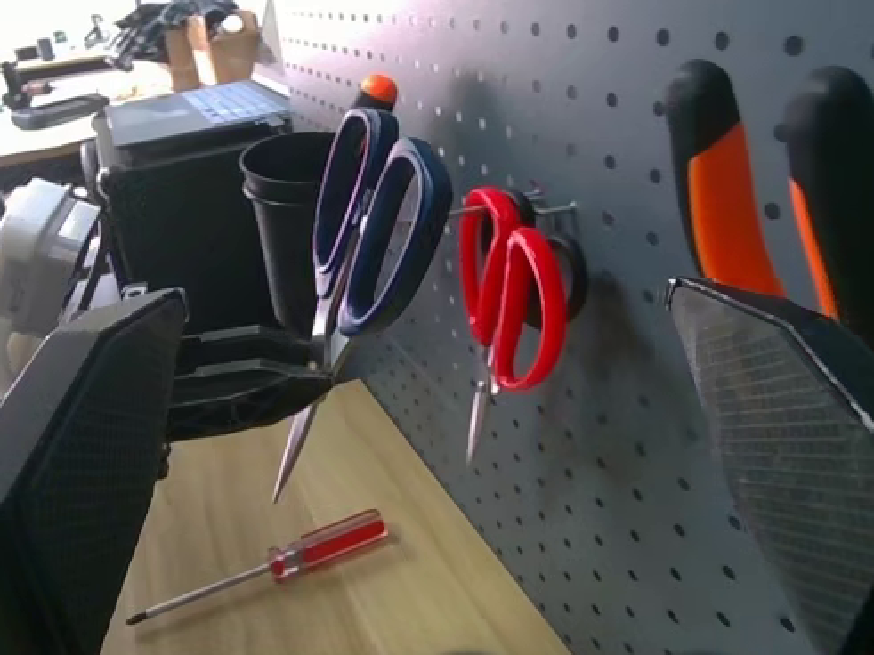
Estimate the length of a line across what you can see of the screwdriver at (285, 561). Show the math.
Physical span ≈ 17.9 cm
Edge pixels: (129, 624), (383, 522)
Span in the image = √((383 − 129)² + (624 − 522)²) = 274 px
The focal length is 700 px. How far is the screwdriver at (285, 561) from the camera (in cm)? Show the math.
Distance = focal length × physical span ÷ span in the image = 700 × 17.9 ÷ 274 = 45.7 cm
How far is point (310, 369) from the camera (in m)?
0.277
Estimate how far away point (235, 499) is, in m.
0.554
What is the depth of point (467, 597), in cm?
44.1
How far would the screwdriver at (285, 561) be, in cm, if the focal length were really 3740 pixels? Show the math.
Distance = focal length × physical span ÷ span in the image = 3740 × 17.9 ÷ 274 = 244.3 cm
